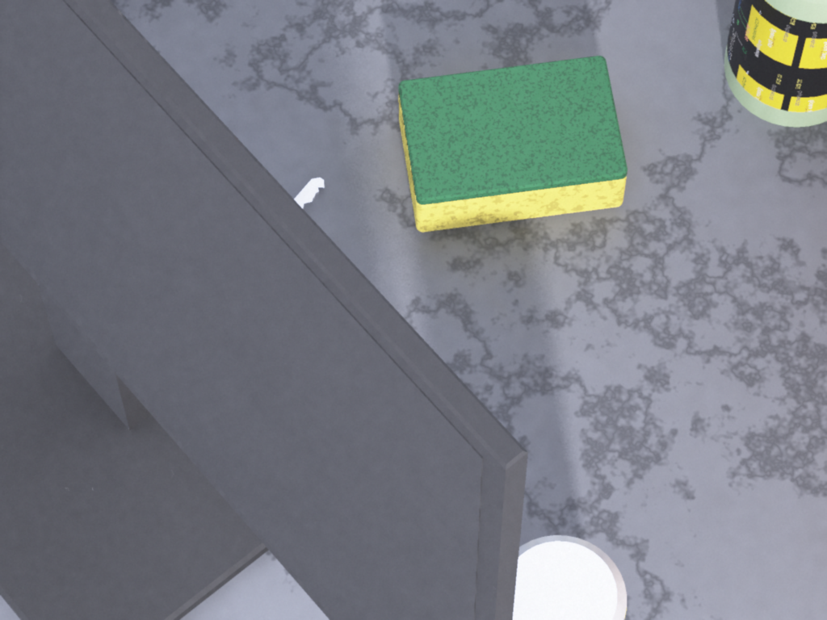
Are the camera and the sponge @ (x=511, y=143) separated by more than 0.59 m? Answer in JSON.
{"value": true}
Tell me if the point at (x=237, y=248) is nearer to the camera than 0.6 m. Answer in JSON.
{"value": false}
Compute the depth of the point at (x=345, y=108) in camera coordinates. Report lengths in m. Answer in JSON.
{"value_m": 1.33}
